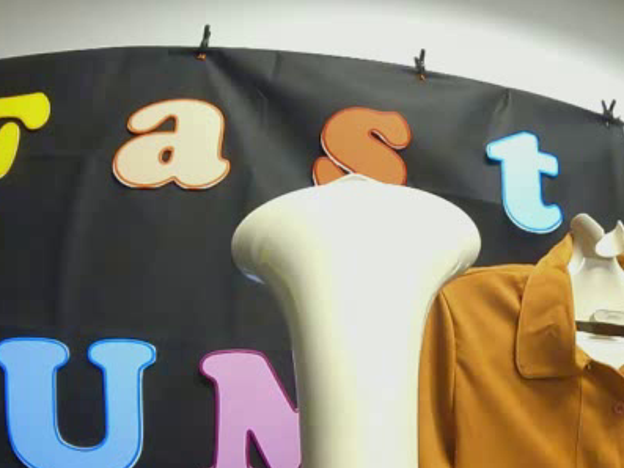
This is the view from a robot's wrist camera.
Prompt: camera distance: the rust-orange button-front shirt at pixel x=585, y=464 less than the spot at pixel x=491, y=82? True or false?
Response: True.

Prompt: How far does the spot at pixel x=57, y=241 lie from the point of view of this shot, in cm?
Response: 94.3 cm or so.

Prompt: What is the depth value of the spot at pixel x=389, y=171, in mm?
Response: 1110 mm, roughly.

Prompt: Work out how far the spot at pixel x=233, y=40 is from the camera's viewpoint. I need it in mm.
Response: The camera is 1182 mm from the spot at pixel x=233, y=40.

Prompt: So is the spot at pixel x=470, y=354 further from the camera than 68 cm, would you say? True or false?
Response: False.

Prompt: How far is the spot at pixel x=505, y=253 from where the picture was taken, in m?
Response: It's 1.107 m away.

